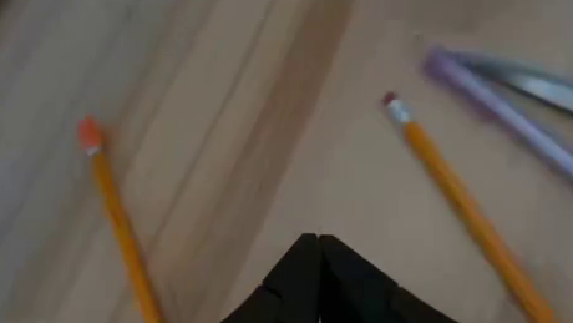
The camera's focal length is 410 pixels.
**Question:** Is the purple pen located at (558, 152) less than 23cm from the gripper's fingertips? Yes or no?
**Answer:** Yes.

